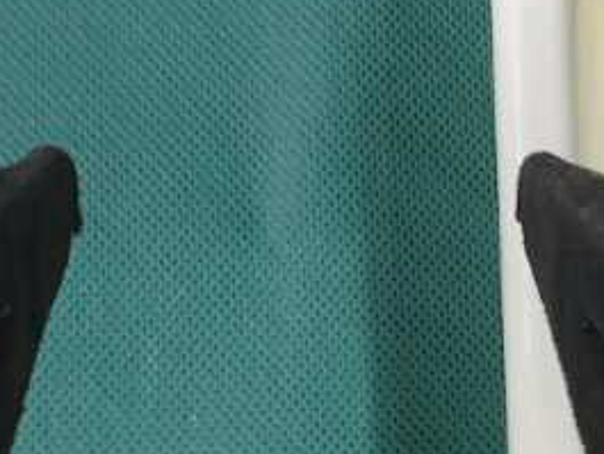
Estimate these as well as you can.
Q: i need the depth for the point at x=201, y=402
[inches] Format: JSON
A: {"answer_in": 8.7}
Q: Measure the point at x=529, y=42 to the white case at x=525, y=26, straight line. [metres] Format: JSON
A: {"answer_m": 0.002}
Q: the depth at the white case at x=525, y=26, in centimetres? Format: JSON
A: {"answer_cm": 18.4}
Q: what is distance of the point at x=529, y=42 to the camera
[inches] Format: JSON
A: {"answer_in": 7.2}
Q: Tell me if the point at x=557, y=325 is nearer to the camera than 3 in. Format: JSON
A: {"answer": false}
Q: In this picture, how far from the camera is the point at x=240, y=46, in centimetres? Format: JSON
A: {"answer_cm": 22.9}
